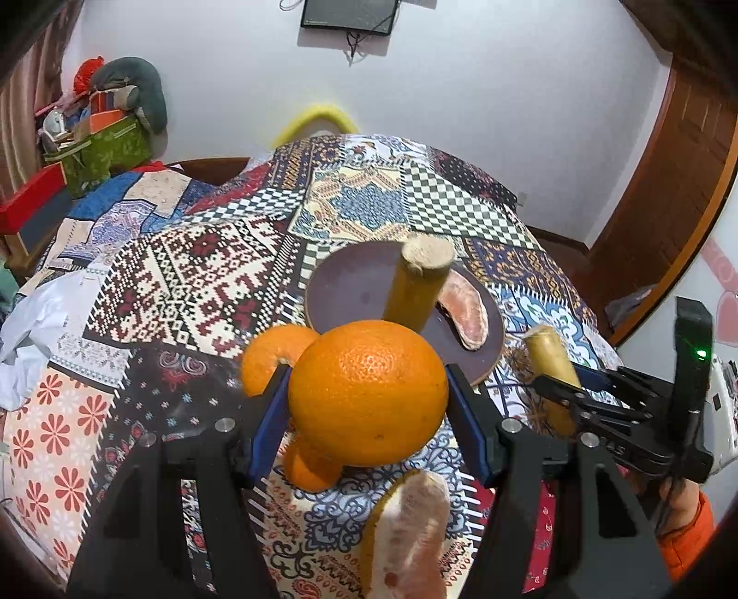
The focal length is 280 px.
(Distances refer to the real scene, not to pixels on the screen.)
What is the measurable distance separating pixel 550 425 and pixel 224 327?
29.6 cm

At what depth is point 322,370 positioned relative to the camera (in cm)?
9.3

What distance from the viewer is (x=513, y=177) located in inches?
57.48

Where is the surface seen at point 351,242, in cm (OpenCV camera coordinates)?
(-2.4, -7.2, 36.4)

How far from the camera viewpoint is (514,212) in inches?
24.33

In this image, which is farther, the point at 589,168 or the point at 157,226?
the point at 589,168

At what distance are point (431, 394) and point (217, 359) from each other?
173mm

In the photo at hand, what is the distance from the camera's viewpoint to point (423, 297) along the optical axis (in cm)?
17.7

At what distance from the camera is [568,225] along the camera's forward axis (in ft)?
5.682

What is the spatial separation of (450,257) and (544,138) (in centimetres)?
172.3

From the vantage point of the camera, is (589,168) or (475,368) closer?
(475,368)

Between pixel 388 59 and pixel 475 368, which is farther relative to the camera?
pixel 388 59

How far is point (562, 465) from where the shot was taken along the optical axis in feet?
0.179

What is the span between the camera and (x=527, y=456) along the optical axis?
5.9cm

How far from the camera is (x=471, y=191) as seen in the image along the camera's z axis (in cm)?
57.2

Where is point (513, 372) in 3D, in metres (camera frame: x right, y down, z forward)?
(0.137, 0.072, 0.239)

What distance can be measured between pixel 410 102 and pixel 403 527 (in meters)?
1.503
